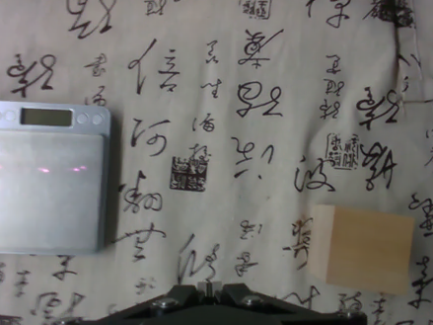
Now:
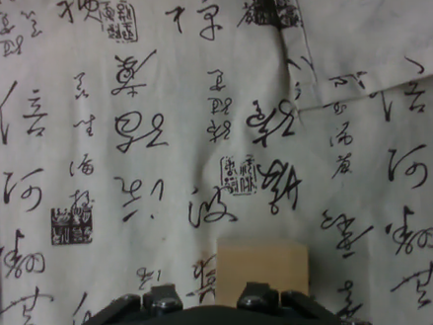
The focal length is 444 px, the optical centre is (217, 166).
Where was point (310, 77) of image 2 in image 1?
[417, 74]
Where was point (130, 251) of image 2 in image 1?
[237, 204]
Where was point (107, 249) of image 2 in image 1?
[217, 199]
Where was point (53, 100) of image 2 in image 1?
[186, 61]
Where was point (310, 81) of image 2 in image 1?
[417, 77]
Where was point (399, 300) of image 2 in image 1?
out of view
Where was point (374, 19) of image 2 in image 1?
out of view
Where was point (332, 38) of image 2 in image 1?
out of view
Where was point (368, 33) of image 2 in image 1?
out of view
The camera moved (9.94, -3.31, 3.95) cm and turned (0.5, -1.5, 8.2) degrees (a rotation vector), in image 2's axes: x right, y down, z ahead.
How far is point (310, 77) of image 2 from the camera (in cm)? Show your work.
Same point in image 1: (417, 74)
Lens distortion: small
Without the rotation = (417, 74) rotated by (-0.5, 1.5, -8.2) degrees = (416, 48)
Disparity in x = 416 - 310 = 106 px
Pixels from centre = 416 - 217 = 199 px
Depth = (focal length · move right - pixels from centre · move ahead) / disparity = (444 · 9.94 - 199 · 3.95) / 106 = (4413.36 - 786.05) / 106 = 3627.31 / 106 = 34.2 cm
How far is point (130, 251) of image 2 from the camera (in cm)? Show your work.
Same point in image 1: (237, 204)
Lens distortion: small
Without the rotation = (237, 204) rotated by (-0.5, 1.5, -8.2) degrees = (254, 204)
Disparity in x = 254 - 130 = 124 px
Pixels from centre = 254 - 217 = 37 px
Depth = (focal length · move right - pixels from centre · move ahead) / disparity = (444 · 9.94 - 37 · 3.95) / 124 = (4413.36 - 146.15) / 124 = 4267.21 / 124 = 34.4 cm
